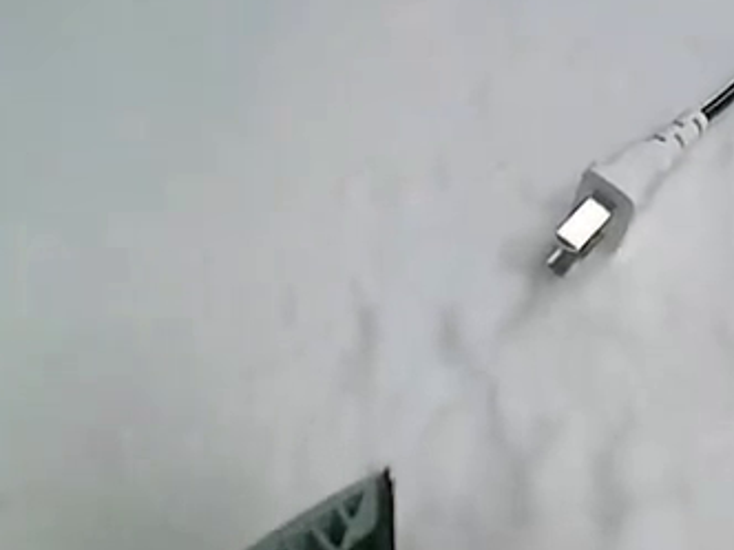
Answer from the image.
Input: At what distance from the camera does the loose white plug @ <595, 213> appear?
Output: 189 mm
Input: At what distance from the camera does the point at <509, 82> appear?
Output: 228 mm
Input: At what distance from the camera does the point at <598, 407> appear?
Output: 184 mm
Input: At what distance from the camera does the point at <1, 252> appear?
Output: 241 mm
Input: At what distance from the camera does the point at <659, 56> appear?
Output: 221 mm
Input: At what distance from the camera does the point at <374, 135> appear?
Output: 231 mm
